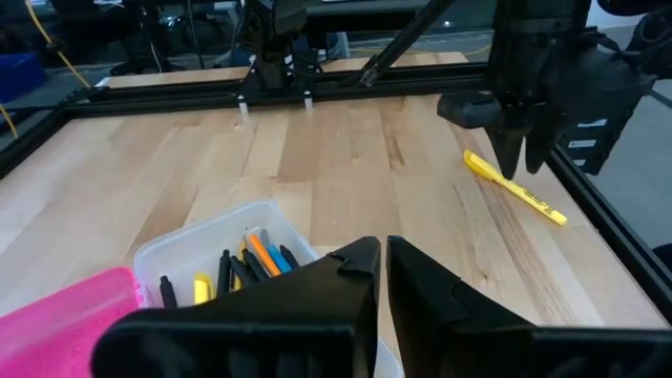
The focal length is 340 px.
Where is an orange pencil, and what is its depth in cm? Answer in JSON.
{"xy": [263, 253], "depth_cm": 30.9}
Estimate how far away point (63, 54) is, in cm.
167.0
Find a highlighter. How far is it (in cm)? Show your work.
Pixel: (479, 166)
Opposite edges: (464, 156), (565, 223)
Apparent size = sqrt((565 - 464)^2 + (223 - 156)^2) = 121 px
Real size ≈ 13.1 cm
Distance from the camera = focal length * real size / apparent size = 340 * 13.1 / 121 = 36.8 cm
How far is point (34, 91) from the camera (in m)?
3.051
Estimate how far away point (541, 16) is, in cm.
27.8
